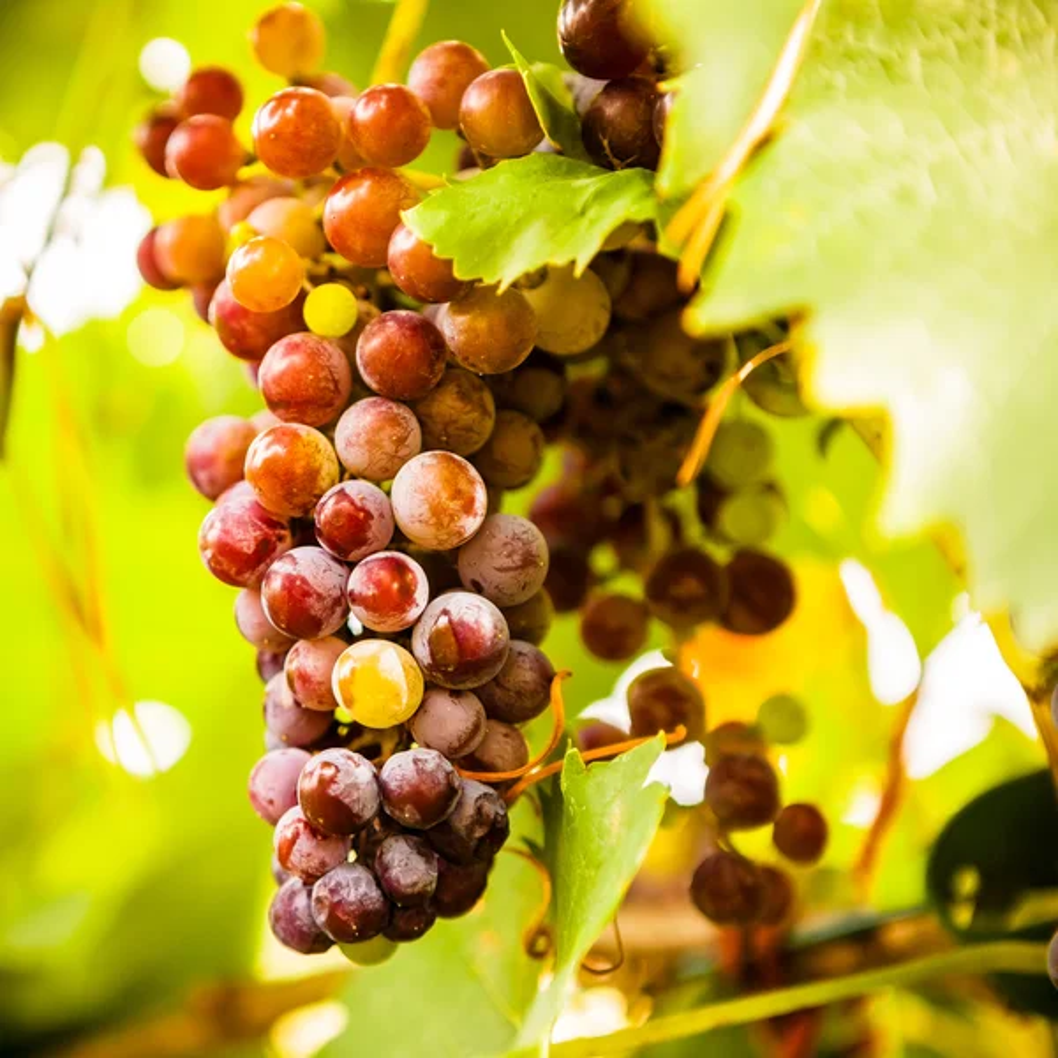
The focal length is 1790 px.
The green grape near (x=741, y=454) sits 37 cm from the camera.
